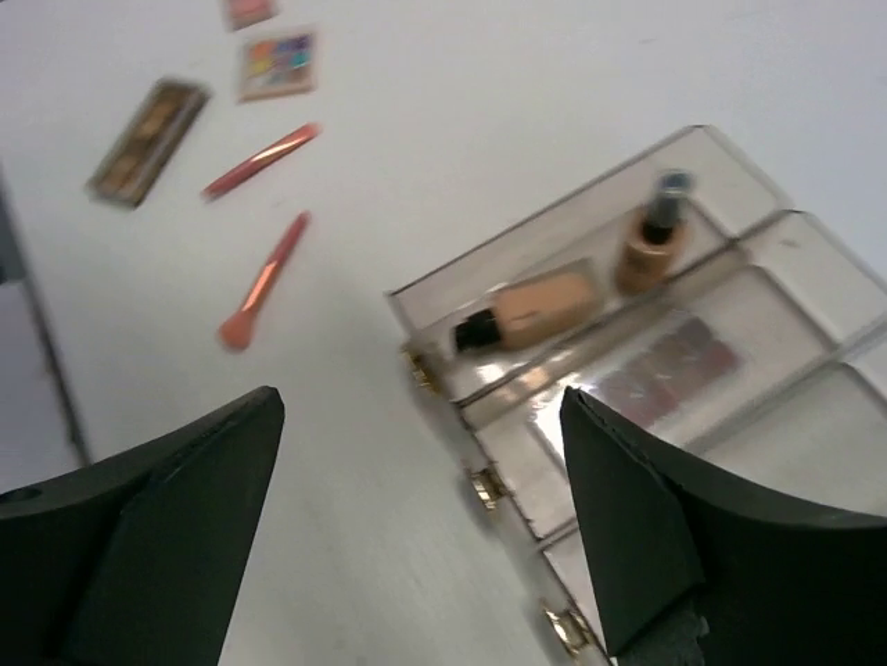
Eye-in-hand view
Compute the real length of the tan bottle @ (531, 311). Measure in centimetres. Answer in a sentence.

The span of the tan bottle @ (531, 311) along its longest direction is 9.3cm.

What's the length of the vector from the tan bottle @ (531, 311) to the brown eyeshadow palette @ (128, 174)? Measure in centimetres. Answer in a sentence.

The real-world distance between the tan bottle @ (531, 311) and the brown eyeshadow palette @ (128, 174) is approximately 37.3cm.

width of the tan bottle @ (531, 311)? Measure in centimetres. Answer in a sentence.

The breadth of the tan bottle @ (531, 311) is about 3.9cm.

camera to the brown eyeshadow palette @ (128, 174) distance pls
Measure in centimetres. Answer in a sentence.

The brown eyeshadow palette @ (128, 174) has a depth from the camera of 46.4cm.

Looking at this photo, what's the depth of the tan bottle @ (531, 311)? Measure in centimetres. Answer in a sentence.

Seen from the camera, the tan bottle @ (531, 311) lies at a depth of 33.4cm.

